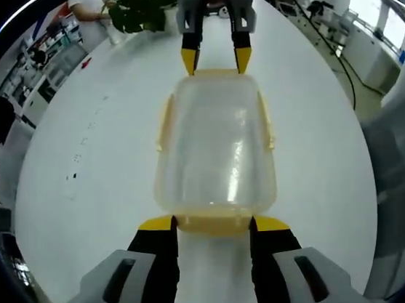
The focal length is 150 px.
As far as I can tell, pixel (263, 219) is 9.2 cm from the camera.
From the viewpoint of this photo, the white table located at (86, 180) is 22.8 cm away.
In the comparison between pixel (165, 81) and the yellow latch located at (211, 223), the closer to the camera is the yellow latch located at (211, 223).
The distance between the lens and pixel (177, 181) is 20.0 cm.
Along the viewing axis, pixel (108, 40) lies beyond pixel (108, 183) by 43.2 cm.
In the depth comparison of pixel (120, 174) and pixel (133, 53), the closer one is pixel (120, 174).
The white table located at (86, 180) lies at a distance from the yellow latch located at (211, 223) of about 25.4 cm.
